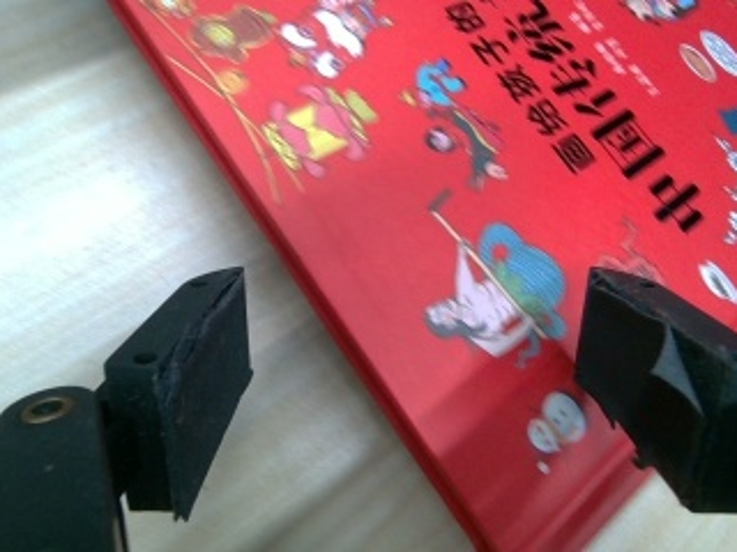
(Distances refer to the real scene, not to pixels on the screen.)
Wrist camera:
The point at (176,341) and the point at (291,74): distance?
2.9 inches

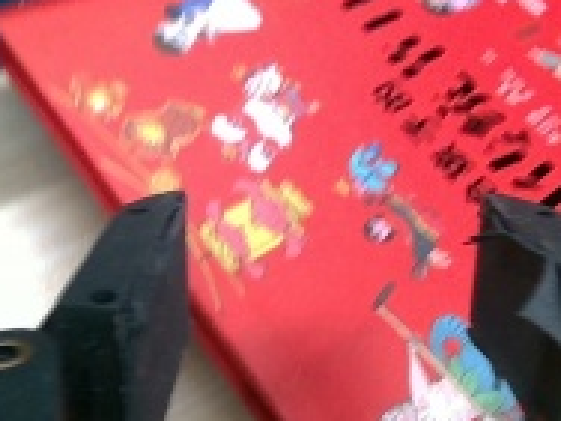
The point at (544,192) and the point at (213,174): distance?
3.3 inches

